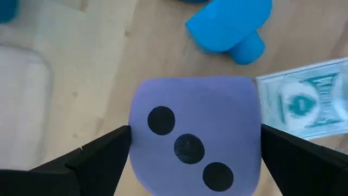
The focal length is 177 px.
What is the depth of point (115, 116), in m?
0.188
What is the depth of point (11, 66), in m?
0.188
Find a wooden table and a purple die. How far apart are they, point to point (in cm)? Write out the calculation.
Wooden table: pixel (98, 70), depth ≈ 18.1 cm
Purple die: pixel (195, 131), depth ≈ 9.9 cm
Difference in the image plane ≈ 10.3 cm
Depth difference = 18.1 − 9.9 = 8.2 cm
Straight-line distance = √(difference in the image plane² + depth difference²) = √(10.3² + 8.2²) = 13.2 cm
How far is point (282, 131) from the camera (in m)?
0.091
